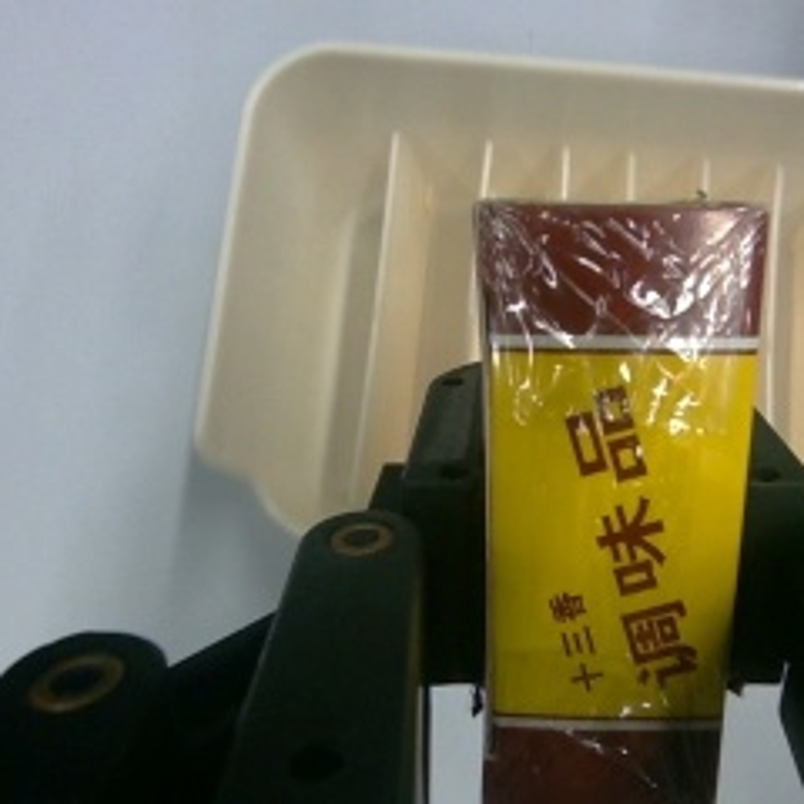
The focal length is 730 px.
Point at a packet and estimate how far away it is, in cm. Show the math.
Position in the image: (621, 283)
Opposite edges: (490, 502), (742, 502)
Apparent size = 742 - 490 = 252 px
True size ~ 2.6 cm
Distance from the camera = focal length * true size / apparent size = 730 * 2.6 / 252 = 7.5 cm
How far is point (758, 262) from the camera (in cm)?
7.1
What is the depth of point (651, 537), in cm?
7.5
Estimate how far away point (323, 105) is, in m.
0.23
